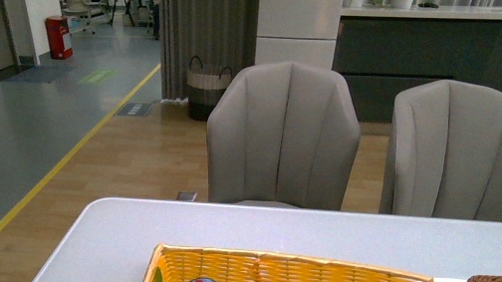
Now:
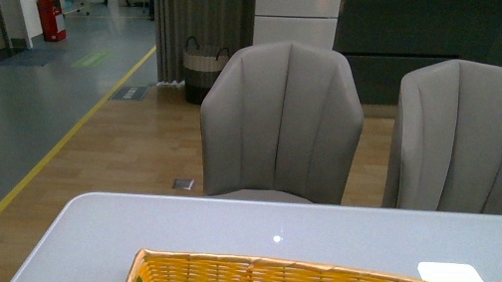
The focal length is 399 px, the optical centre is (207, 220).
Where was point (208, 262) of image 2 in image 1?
[219, 256]
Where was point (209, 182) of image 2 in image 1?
[214, 193]
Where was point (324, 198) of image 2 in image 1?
[323, 207]
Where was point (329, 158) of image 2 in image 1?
[328, 170]
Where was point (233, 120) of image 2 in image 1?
[238, 133]
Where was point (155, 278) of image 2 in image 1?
[172, 270]
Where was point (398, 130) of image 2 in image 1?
[392, 144]
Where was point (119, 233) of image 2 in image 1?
[134, 234]
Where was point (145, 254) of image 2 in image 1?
[163, 248]
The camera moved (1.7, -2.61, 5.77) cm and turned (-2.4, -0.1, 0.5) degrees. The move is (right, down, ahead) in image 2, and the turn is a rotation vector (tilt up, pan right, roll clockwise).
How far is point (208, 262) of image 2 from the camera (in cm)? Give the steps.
Match in image 1: (219, 256)
Lens distortion: small
Corrected for the turn = (219, 256) rotated by (2.4, 0.1, -0.5) degrees = (220, 239)
Disparity in y = 239 - 262 = -23 px
Pixels from centre = 239 - 220 = 19 px
Depth = (focal length * move down - pixels from centre * move ahead) / disparity = (399 * (-2.61) - 19 * 5.77) / (-23) = (-1041.39 - 109.63) / (-23) = -1151.02 / (-23) = 50.0 cm
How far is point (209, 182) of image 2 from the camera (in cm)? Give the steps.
Match in image 1: (214, 193)
Lens distortion: small
Corrected for the turn = (214, 193) rotated by (2.4, 0.1, -0.5) degrees = (214, 176)
Disparity in y = 176 - 182 = -6 px, too small to triangulate
Estimated depth ≈ 108.8 cm
